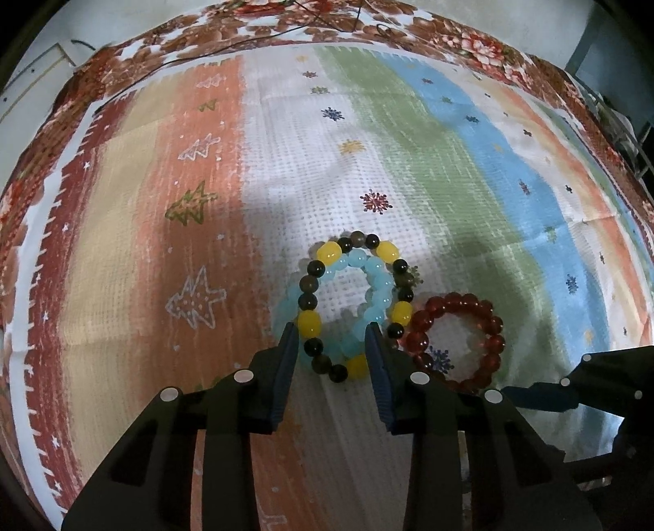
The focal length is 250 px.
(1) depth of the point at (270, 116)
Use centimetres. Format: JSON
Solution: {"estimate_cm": 20.4}
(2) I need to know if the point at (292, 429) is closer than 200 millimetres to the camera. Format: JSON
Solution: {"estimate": true}
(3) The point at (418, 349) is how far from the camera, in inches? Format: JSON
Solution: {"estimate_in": 5.2}
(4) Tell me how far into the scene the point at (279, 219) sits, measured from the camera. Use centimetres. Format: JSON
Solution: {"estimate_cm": 15.8}
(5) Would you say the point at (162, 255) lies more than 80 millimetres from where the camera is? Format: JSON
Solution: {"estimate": true}
